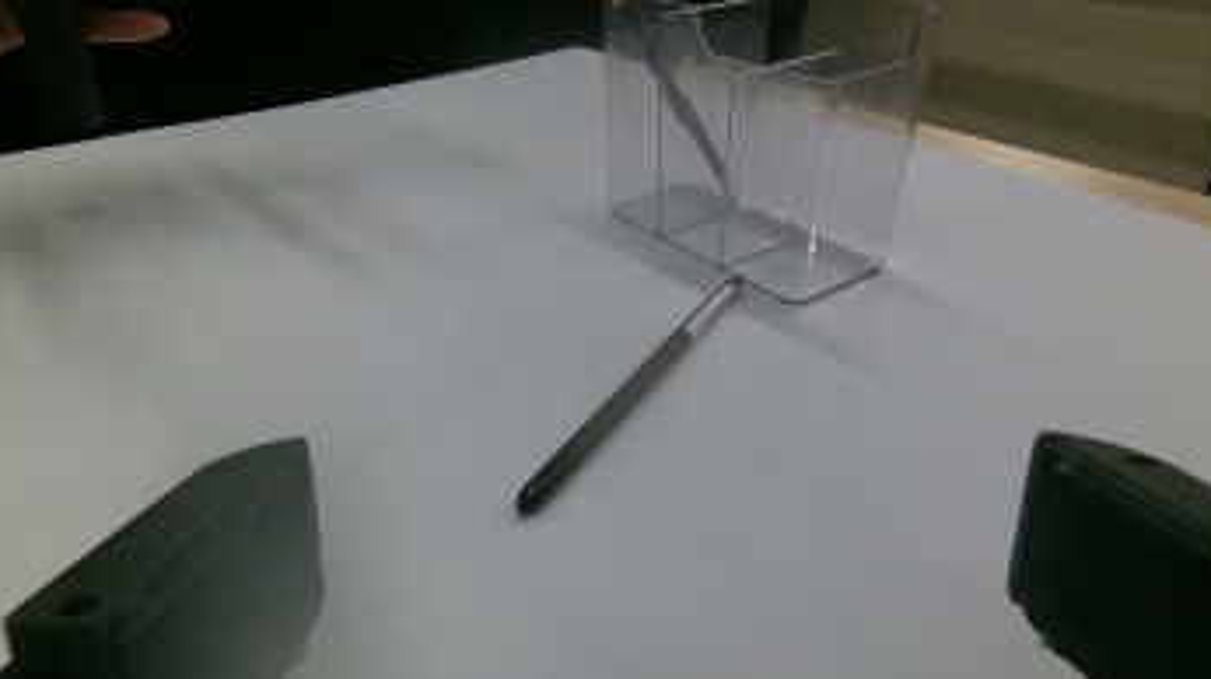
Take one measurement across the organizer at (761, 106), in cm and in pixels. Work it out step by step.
Physical span ~ 13.0 cm
Edges: (610, 152), (908, 152)
Apparent span = 908 - 610 = 298 px
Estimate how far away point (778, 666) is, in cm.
17.1
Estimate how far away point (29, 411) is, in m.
0.26
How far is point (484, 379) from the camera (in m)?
0.27
